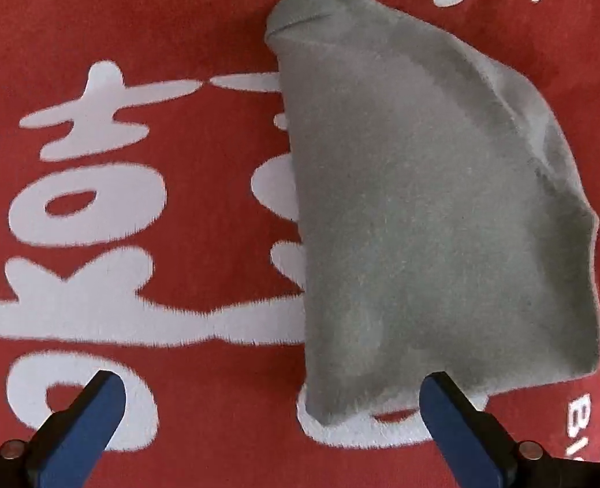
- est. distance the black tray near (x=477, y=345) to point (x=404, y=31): not visible
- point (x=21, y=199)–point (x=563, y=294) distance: 39.4 cm
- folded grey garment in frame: 1
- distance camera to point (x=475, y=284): 17.1 cm
